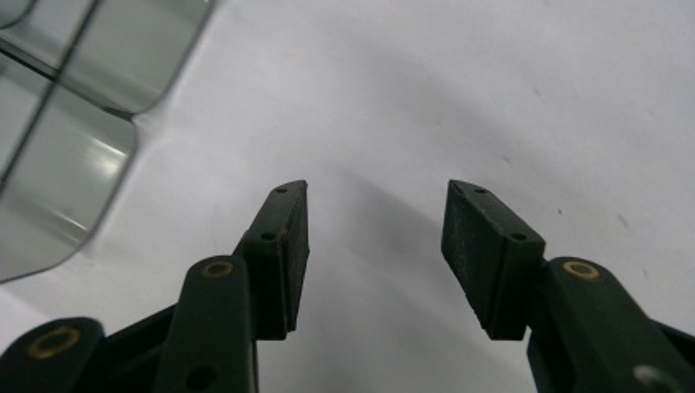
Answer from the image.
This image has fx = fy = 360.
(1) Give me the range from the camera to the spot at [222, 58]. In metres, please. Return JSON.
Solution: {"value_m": 0.13}
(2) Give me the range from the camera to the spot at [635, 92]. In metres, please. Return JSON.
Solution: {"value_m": 0.13}
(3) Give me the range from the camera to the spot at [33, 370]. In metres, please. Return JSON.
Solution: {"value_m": 0.05}
